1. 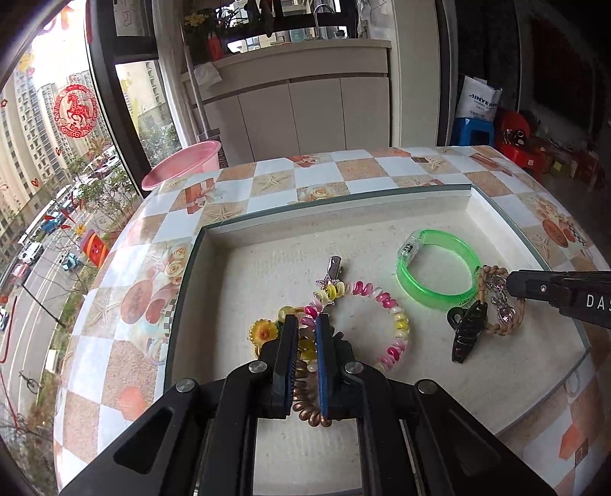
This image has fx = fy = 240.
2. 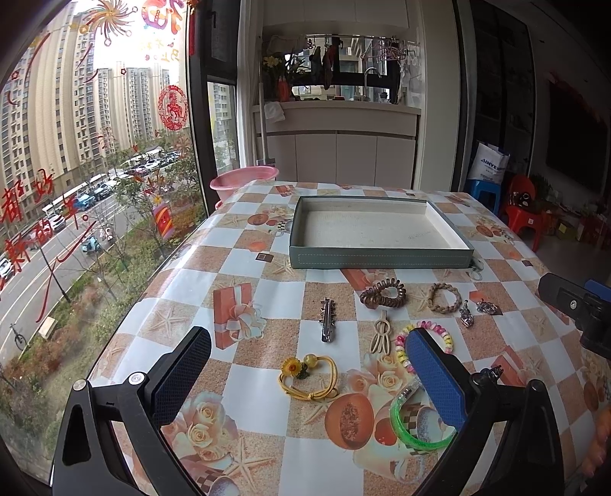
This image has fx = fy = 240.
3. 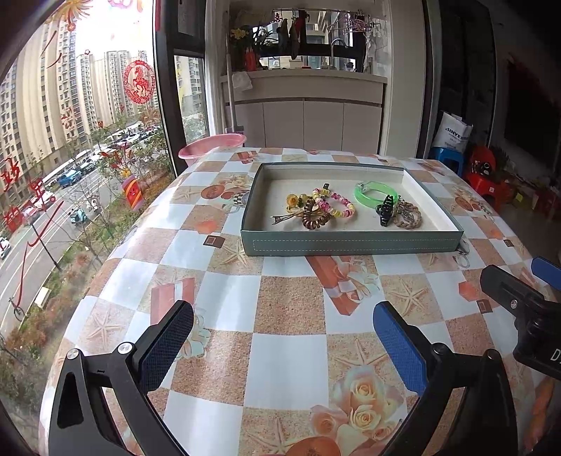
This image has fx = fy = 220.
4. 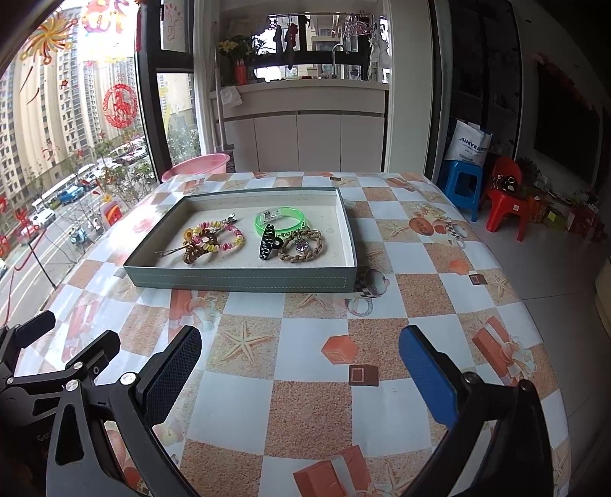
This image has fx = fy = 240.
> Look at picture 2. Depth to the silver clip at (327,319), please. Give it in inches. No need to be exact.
About 10 in.
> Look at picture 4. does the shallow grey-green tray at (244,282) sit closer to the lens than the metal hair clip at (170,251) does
Yep.
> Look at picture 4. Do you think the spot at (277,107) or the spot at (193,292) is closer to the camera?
Closer: the spot at (193,292)
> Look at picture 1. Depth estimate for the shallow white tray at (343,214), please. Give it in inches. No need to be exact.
Its depth is about 8 in.
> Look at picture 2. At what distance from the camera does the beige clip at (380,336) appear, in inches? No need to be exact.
I'd say 9 in.
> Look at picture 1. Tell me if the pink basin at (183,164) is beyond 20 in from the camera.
Yep.
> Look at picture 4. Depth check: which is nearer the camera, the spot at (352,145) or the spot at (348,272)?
The spot at (348,272), it seems.
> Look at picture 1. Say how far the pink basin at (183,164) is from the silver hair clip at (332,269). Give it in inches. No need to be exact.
I'd say 44 in.
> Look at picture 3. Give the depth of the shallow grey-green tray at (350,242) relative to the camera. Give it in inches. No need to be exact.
About 9 in from the camera.
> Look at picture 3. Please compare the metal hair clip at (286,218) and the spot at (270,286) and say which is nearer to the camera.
The spot at (270,286), by the look of it.
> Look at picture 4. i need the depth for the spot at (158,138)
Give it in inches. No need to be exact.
I'd estimate 40 in.
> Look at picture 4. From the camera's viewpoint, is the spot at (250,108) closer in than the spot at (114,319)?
Nope.
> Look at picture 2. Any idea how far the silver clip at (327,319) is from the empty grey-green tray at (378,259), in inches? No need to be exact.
I get 5 in.
